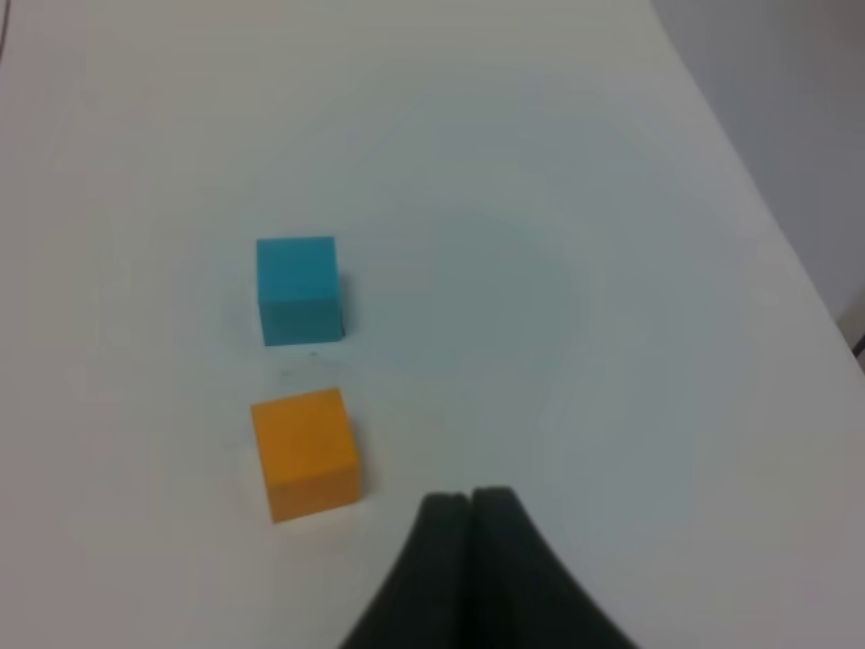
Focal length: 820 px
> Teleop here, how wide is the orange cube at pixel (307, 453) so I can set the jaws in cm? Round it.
4
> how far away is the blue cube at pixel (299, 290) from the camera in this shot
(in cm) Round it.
41
